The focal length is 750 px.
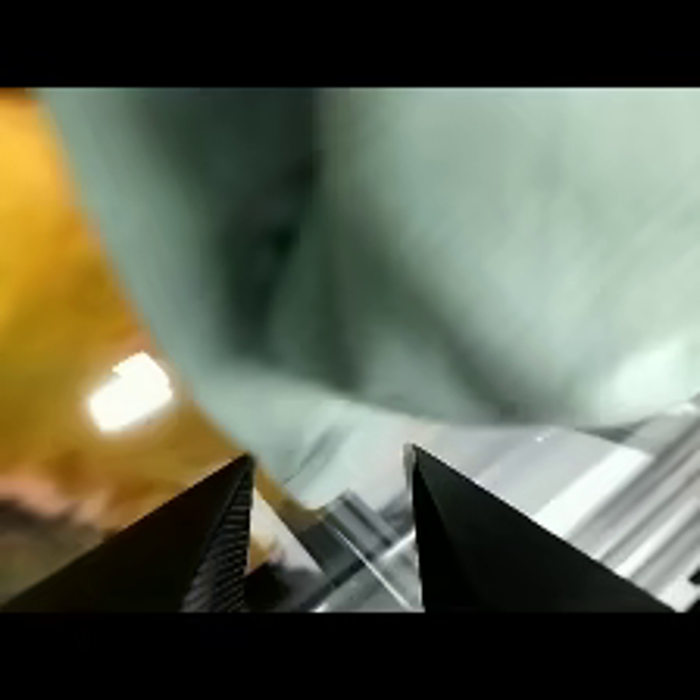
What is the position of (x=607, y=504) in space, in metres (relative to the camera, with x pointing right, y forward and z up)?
(0.138, 0.367, -0.070)

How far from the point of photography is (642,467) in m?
0.372

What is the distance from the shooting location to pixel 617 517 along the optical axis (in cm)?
38.3

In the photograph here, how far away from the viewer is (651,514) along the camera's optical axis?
0.413 meters

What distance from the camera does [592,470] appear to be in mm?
335

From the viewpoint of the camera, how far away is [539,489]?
0.309 m

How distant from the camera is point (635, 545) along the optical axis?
1.378ft

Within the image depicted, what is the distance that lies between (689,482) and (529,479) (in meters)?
0.182

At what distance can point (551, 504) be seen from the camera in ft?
1.063

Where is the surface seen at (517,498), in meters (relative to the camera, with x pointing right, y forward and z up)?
(0.076, 0.300, -0.054)

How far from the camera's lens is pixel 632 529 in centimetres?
40.5

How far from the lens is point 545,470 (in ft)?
0.996

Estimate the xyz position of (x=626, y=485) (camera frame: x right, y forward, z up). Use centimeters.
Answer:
(14.9, 37.2, -6.1)
